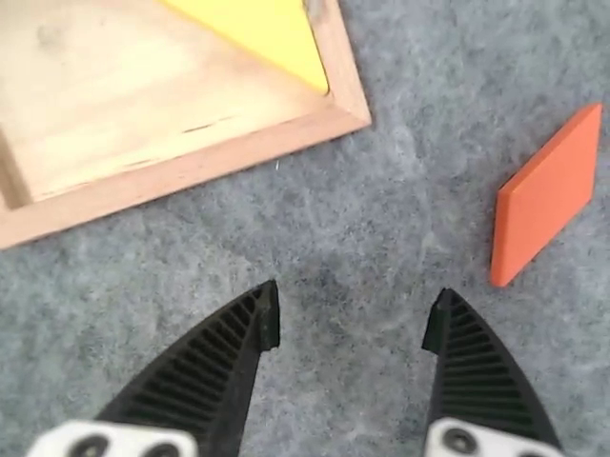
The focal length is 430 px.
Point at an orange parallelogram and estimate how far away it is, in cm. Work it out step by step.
Position in the image: (545, 196)
Edges: (520, 168), (571, 218)
Size in pixels = √((571 - 520)² + (218 - 168)²) = 71 px
Actual size ≈ 2.7 cm
Depth = focal length × actual size / size in pixels = 430 × 2.7 / 71 = 16.4 cm
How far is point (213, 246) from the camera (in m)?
0.146
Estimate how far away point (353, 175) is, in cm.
15.1
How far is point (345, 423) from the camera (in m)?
0.162
